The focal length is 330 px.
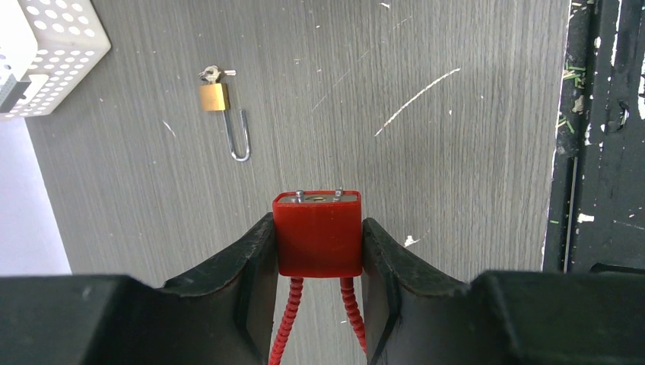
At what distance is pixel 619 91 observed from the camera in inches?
7.81

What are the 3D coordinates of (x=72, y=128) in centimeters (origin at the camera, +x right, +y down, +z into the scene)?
(-35.7, -8.0, 46.5)

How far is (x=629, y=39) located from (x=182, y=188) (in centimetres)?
41.4

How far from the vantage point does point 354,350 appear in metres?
0.346

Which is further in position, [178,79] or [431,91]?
[178,79]

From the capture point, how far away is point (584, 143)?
213mm

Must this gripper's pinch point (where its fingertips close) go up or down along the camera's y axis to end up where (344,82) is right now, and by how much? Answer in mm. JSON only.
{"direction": "up", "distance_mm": 103}

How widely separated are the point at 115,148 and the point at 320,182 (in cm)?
30.4

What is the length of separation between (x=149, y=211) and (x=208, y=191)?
0.398 feet

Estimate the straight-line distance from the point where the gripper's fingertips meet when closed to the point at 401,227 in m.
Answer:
0.155

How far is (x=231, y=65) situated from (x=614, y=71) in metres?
0.295

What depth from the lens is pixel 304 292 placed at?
35.5 centimetres

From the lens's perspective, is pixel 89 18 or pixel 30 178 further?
pixel 30 178

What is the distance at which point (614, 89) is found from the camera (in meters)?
0.199

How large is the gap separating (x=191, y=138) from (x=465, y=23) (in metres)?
0.290

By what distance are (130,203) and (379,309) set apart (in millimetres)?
462

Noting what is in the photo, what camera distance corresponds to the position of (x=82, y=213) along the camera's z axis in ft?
1.693

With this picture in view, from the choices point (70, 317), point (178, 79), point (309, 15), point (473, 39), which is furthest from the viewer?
point (178, 79)

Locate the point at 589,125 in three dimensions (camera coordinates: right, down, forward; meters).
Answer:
(0.172, -0.038, 0.209)

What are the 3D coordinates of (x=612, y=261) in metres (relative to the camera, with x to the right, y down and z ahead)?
(0.198, 0.052, 0.222)

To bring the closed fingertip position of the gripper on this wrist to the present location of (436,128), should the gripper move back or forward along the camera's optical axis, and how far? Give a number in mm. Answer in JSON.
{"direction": "forward", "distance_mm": 102}

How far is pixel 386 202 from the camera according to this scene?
28.5cm

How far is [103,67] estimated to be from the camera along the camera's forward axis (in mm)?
402

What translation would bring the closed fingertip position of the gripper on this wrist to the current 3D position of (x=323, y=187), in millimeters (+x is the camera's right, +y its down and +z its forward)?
(4, -15, 159)

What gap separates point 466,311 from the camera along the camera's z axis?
1.66 inches

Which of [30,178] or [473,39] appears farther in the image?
[30,178]

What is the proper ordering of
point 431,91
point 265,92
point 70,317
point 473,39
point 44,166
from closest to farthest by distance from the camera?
1. point 70,317
2. point 473,39
3. point 431,91
4. point 265,92
5. point 44,166
